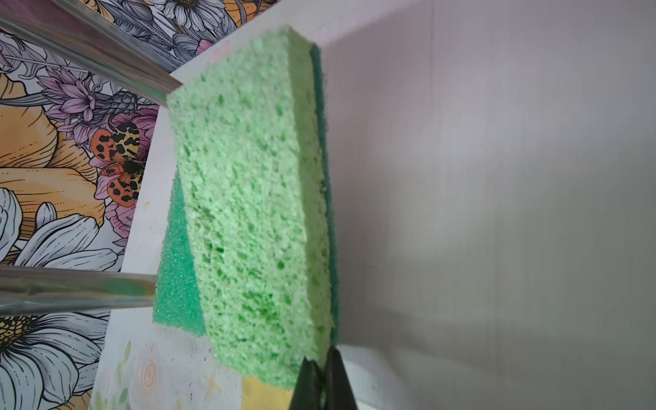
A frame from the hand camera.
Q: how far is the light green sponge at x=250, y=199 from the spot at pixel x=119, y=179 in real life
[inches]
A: About 21 in
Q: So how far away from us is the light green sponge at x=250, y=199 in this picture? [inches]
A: About 4 in
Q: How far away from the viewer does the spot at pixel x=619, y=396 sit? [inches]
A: About 3 in
